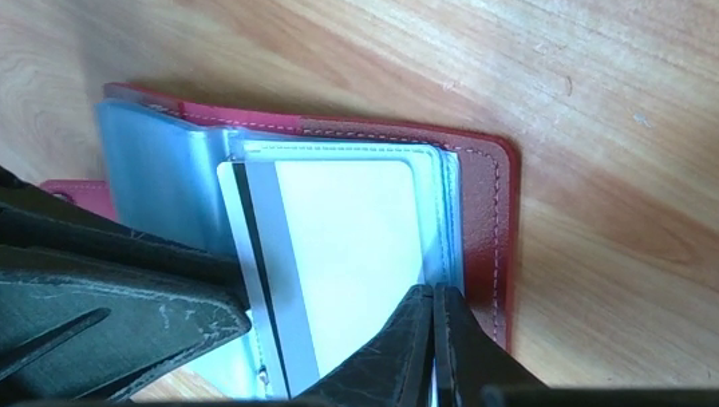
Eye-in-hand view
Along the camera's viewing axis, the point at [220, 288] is 163 millimetres out.
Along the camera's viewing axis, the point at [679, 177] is 103 millimetres out.
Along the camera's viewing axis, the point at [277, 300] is 174 millimetres out.
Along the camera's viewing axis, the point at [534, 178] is 124 millimetres out.
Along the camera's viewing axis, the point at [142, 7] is 192 millimetres out.
